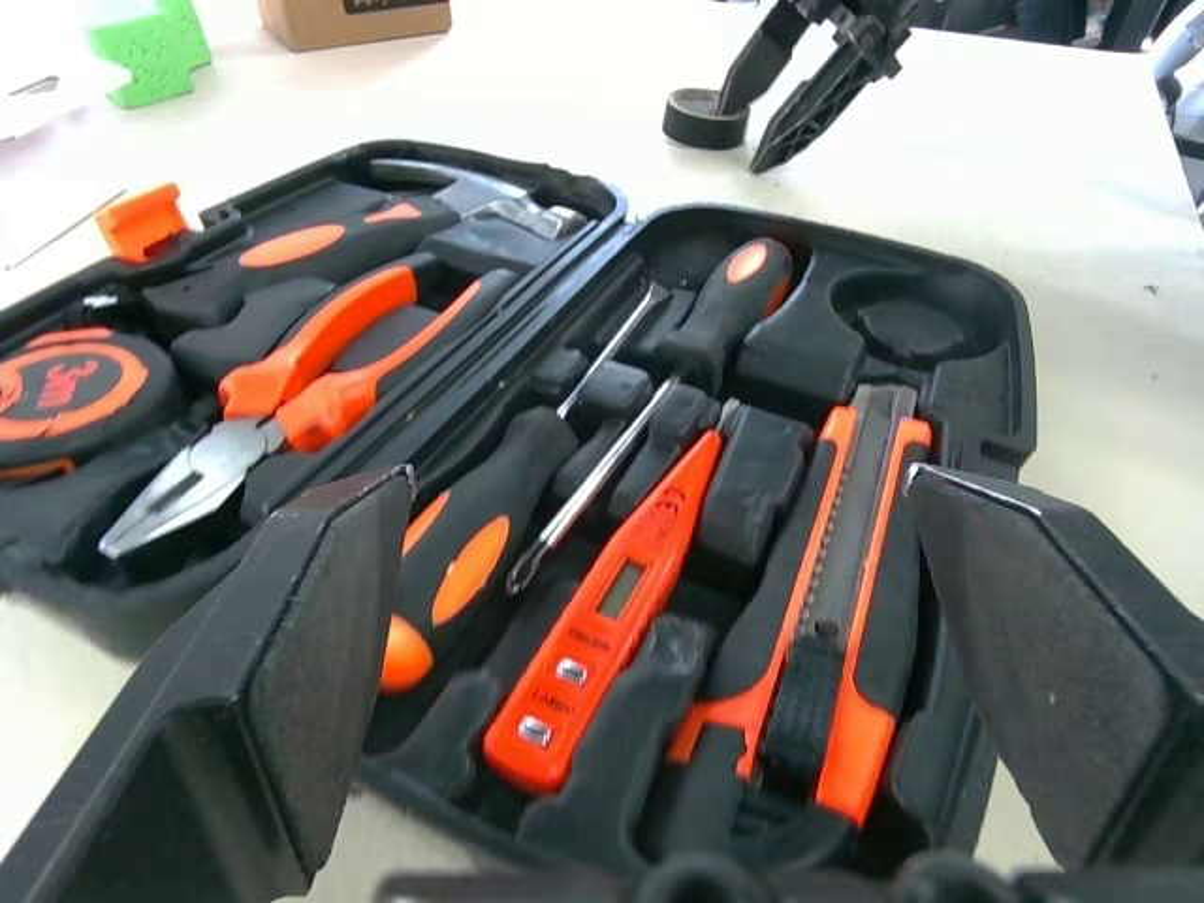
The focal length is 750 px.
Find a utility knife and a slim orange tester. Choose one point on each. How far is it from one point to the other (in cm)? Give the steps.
Utility knife: at (849, 582), depth ~ 17.1 cm
Slim orange tester: at (602, 619), depth ~ 16.2 cm
Offset across the image ~ 5.7 cm
Depth offset = 17.1 - 16.2 = 0.9 cm
Distance = sqrt(offset across the image**2 + depth offset**2) = sqrt(5.7**2 + 0.9**2) = 5.8 cm
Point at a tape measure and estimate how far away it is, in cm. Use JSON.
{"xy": [66, 384], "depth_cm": 21.3}
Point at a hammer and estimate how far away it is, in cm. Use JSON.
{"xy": [480, 187], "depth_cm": 31.8}
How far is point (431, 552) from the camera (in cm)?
16.9
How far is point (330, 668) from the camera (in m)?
0.072
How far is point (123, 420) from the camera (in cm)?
20.3
